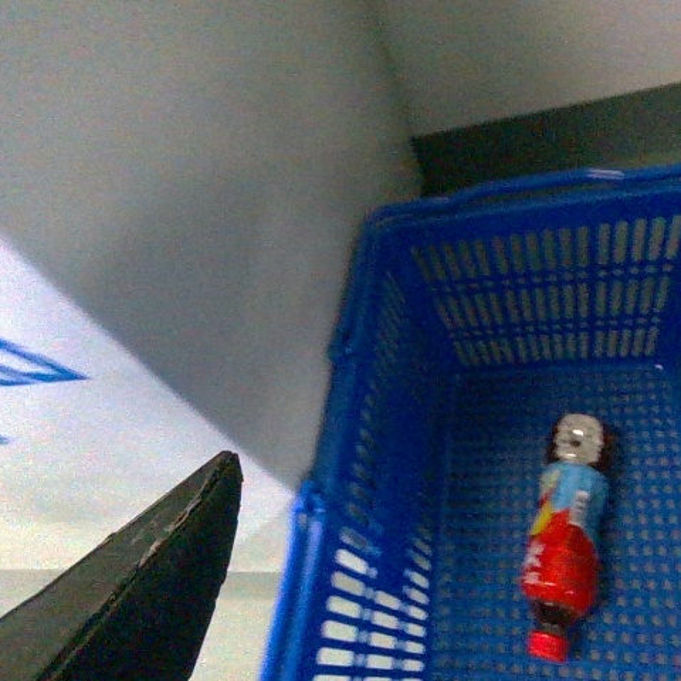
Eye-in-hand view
Prompt: From the wrist cam's point of view, where is the bottle relative to the gripper's aim, horizontally and vertically in centimeters? Digits only. Positive means right and up.
Response: 11.5, -34.0

Prompt: Would a 41 cm advance of the TCP along its approach vector fall short of the bottle?
Response: Nope

